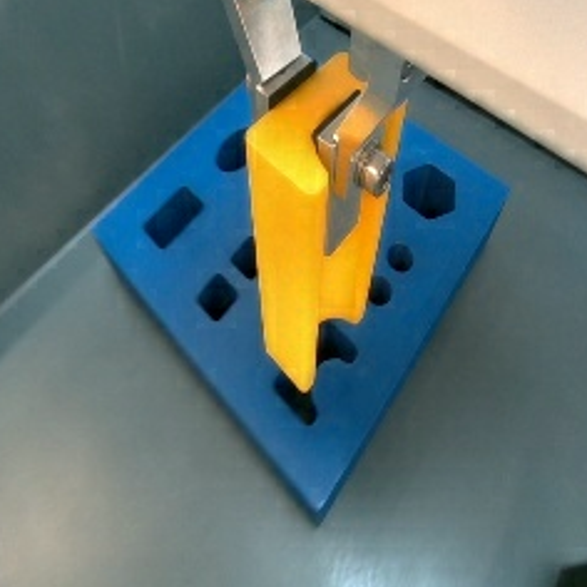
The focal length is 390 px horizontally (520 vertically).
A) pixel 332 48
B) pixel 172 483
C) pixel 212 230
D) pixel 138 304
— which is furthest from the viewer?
pixel 332 48

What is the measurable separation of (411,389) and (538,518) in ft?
0.32

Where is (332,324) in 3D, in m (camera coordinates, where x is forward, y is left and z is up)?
(0.254, -0.025, -0.015)

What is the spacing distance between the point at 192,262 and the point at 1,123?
0.17 meters

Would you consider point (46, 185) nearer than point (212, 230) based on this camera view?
No

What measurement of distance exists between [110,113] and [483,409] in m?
0.36

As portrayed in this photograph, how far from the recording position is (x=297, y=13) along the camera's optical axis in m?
0.46

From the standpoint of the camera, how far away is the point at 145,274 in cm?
27.3

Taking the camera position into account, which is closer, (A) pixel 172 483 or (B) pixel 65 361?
(A) pixel 172 483

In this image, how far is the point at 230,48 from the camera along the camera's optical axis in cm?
41.2

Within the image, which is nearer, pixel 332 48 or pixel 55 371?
pixel 55 371

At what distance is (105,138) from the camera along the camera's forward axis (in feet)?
1.15

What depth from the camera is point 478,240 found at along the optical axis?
274mm

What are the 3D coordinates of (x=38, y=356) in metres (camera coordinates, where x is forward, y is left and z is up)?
(0.307, 0.205, -0.038)

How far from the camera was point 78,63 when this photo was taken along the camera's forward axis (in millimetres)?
315

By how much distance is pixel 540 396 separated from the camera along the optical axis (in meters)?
0.28

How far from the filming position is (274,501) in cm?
25.7

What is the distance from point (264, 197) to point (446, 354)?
0.22 metres

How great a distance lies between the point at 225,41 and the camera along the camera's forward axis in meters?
0.41

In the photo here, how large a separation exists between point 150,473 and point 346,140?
0.23 m

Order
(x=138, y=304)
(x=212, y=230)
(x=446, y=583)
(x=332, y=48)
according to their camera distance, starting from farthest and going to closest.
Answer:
(x=332, y=48), (x=138, y=304), (x=212, y=230), (x=446, y=583)

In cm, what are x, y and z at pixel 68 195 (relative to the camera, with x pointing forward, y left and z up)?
(34.2, 20.2, 6.6)

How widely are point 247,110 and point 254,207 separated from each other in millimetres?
232
